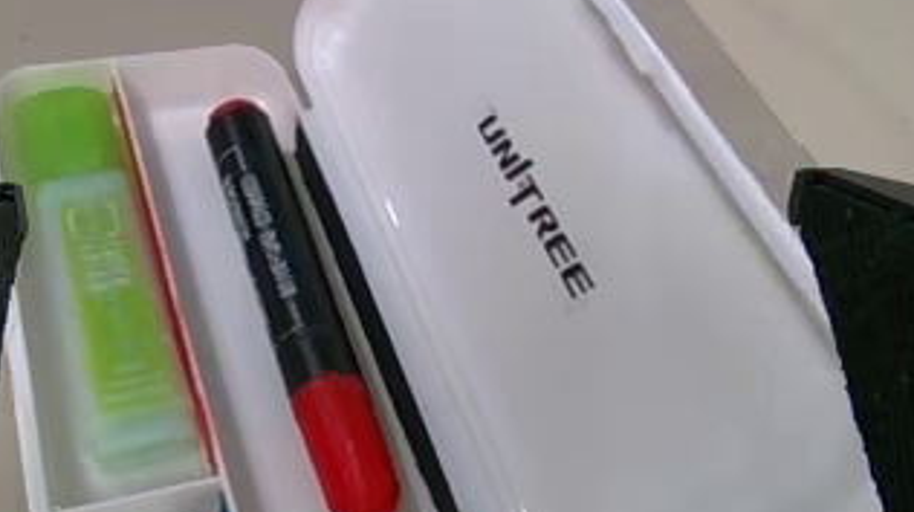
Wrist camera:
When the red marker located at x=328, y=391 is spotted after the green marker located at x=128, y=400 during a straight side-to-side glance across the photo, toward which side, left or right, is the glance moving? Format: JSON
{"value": "right"}

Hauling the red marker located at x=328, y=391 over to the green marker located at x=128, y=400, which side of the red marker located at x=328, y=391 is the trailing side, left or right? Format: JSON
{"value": "right"}

